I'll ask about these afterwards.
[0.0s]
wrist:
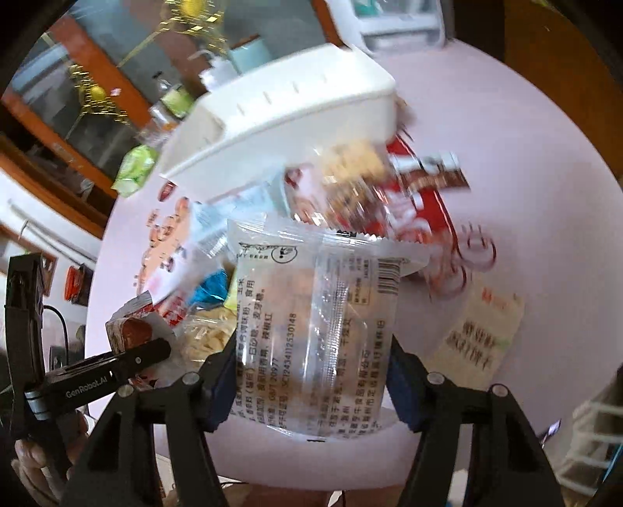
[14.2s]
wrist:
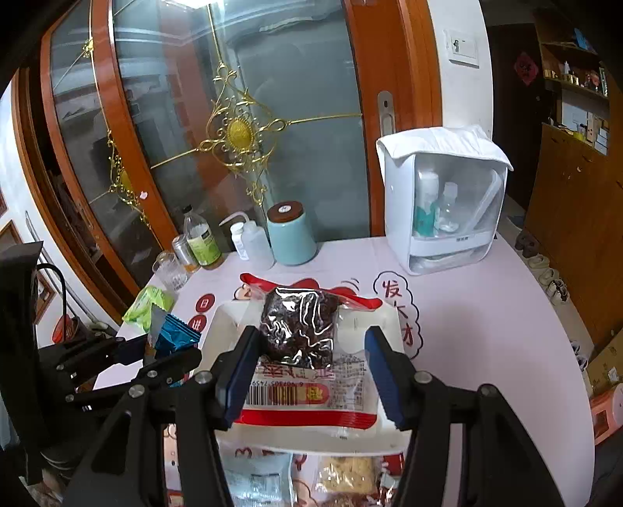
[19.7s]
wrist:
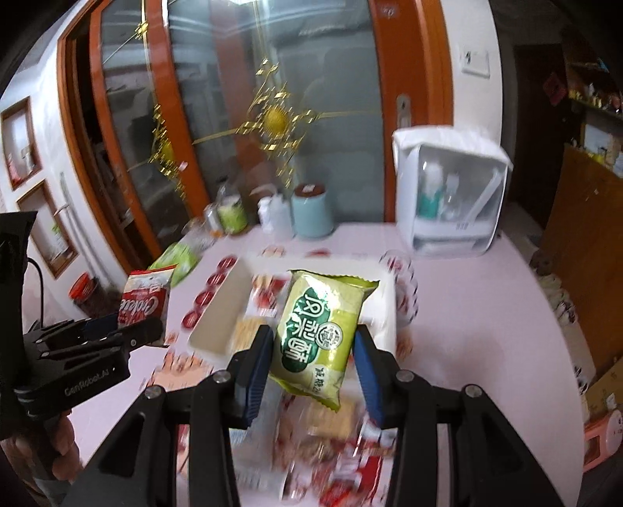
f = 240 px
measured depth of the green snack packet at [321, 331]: 113 millimetres
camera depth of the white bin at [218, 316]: 407 millimetres
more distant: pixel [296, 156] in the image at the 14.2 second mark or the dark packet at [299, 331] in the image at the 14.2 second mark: Pixel [296, 156] in the image at the 14.2 second mark
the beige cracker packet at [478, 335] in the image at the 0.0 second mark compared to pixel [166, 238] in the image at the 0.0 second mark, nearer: The beige cracker packet at [478, 335] in the image at the 0.0 second mark
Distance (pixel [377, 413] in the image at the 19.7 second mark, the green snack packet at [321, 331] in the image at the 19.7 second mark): 51 millimetres
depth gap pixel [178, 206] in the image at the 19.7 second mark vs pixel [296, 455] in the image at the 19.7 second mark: 593 millimetres
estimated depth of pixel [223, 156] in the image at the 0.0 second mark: 240 millimetres
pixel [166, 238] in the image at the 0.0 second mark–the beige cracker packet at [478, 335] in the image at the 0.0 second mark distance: 421 millimetres
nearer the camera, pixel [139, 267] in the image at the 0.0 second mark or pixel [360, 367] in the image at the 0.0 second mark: Pixel [360, 367] in the image at the 0.0 second mark
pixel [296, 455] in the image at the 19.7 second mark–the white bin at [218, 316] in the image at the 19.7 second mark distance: 273 millimetres
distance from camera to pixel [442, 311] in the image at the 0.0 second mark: 176 millimetres
